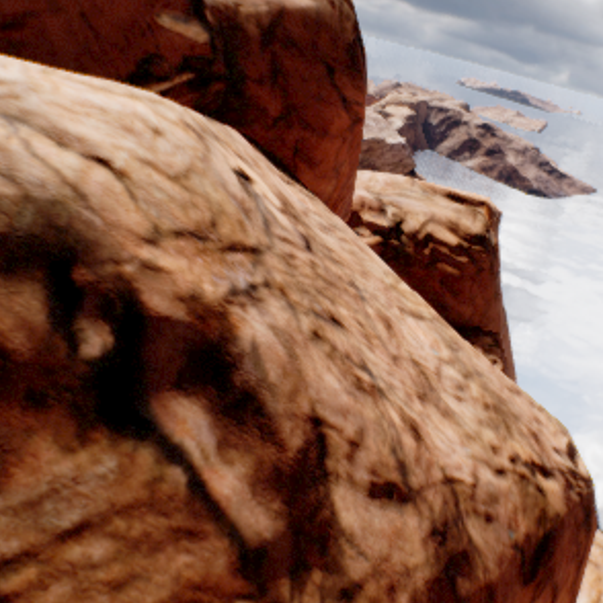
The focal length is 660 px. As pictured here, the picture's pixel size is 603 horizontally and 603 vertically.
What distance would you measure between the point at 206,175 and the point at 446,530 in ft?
13.2

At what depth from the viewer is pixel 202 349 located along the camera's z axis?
4.73m

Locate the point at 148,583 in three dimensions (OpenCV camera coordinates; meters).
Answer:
(-0.77, 1.46, 3.87)

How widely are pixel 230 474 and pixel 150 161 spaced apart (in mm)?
2762

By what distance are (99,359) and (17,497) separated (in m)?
0.84

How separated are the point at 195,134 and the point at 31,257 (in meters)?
3.42

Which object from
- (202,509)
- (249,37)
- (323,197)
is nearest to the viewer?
(202,509)

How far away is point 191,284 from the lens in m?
4.93

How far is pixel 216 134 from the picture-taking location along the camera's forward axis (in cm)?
812

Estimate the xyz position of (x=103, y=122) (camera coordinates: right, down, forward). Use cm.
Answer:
(-161, -152, 556)

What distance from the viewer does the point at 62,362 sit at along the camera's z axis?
3.97 meters

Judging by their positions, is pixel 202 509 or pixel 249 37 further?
pixel 249 37

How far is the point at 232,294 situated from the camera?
5.36 metres

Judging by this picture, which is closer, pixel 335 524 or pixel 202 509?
pixel 202 509

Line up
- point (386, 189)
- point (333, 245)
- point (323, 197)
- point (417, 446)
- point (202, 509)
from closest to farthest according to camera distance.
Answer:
1. point (202, 509)
2. point (417, 446)
3. point (333, 245)
4. point (323, 197)
5. point (386, 189)

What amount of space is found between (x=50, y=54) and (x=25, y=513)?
605 cm

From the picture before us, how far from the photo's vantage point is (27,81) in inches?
210

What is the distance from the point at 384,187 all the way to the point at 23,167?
27.1 metres

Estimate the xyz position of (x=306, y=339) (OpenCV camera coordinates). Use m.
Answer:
(0.08, 0.30, 5.93)

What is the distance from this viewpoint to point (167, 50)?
9.19 m

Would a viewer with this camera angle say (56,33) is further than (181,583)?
Yes

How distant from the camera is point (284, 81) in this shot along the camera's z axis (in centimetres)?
1129

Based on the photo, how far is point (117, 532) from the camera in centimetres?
385
